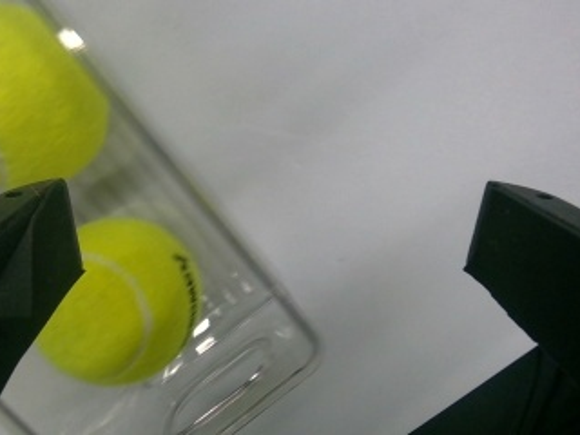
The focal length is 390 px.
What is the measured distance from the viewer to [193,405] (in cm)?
21.0

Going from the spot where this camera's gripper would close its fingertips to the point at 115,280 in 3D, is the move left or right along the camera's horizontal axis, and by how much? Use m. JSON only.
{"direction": "left", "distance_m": 0.058}

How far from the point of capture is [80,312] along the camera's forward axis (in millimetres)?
133

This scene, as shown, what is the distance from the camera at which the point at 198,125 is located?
0.189m

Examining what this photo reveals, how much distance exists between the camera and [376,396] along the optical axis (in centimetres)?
22.8

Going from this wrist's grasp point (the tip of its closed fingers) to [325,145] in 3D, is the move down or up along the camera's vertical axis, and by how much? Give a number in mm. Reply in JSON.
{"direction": "up", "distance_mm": 32}

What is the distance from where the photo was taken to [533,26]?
0.210 meters

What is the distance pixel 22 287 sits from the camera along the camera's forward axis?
0.216 feet

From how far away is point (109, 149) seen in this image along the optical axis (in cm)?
18.3

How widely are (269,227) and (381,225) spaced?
6.0 centimetres

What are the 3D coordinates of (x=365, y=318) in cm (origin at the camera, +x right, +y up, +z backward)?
(4.1, -5.5, -21.9)

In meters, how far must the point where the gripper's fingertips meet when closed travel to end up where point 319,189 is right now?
0.099

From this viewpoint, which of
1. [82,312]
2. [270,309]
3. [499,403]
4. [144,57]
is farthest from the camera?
[499,403]

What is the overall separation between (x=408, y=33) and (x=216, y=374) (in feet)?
0.662

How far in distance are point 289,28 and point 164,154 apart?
0.086m

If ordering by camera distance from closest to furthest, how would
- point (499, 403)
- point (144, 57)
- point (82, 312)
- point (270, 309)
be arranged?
point (82, 312) < point (144, 57) < point (270, 309) < point (499, 403)

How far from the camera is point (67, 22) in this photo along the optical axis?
0.172 m

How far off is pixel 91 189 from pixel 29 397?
0.381 feet

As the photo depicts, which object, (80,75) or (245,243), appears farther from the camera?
(245,243)

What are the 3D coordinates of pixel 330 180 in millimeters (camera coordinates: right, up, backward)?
(20, 19, -205)

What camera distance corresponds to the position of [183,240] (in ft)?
0.644

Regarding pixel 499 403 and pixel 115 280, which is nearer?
pixel 115 280

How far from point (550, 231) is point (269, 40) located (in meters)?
0.154

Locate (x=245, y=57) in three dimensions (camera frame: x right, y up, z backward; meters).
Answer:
(-0.022, 0.077, -0.188)

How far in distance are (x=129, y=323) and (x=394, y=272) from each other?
14.0 centimetres

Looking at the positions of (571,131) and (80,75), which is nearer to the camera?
(80,75)

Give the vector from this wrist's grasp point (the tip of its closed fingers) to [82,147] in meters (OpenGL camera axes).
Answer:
(-0.072, 0.021, -0.032)
